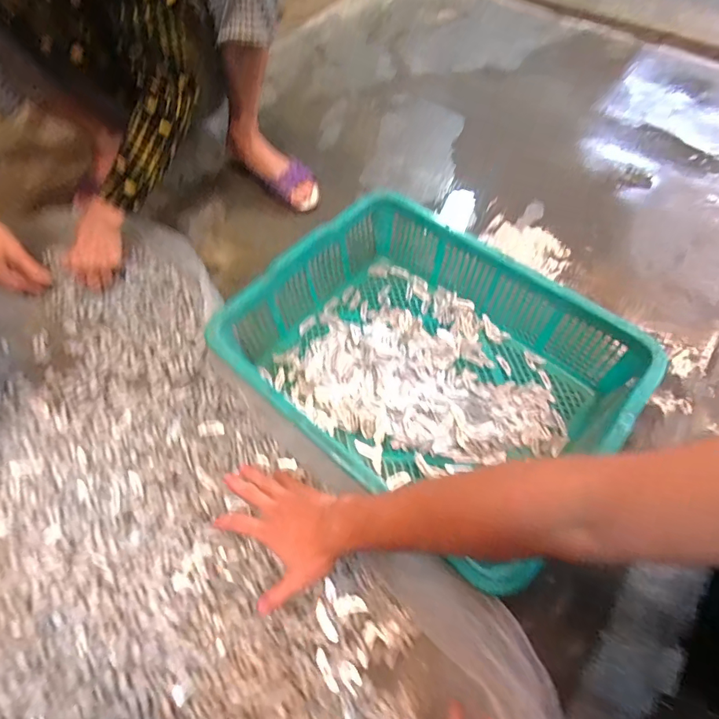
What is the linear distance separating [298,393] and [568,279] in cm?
59.8

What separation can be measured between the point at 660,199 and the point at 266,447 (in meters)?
0.835

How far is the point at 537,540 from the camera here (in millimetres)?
319

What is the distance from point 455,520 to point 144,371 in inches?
21.21

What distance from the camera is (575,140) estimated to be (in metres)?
1.208

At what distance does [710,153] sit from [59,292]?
127.7 cm

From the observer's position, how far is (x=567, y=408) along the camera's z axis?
0.643m

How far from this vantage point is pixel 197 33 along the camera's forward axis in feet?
2.211

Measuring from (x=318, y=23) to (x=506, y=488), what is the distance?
1203 millimetres

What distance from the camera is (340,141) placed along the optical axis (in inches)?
41.48

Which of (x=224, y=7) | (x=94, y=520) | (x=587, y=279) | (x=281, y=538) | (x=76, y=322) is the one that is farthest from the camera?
(x=587, y=279)

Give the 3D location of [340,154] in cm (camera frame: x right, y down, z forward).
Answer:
(-4.5, -48.8, 107.6)

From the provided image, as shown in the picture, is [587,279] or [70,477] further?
[587,279]

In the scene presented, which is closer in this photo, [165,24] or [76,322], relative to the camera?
[165,24]

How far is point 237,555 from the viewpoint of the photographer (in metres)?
0.538

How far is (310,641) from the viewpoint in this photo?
50.4 cm

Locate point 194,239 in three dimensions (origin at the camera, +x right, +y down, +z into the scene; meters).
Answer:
(-0.285, -0.207, 0.785)

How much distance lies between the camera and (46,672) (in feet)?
1.440

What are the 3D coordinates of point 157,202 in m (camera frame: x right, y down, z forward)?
(-0.388, -0.300, 0.868)

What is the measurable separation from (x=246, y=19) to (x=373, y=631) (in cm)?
81.0

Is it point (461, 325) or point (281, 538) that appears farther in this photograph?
point (461, 325)

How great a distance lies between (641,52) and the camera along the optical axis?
3.714 feet

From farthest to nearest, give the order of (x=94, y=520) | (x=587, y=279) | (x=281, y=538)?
(x=587, y=279)
(x=94, y=520)
(x=281, y=538)
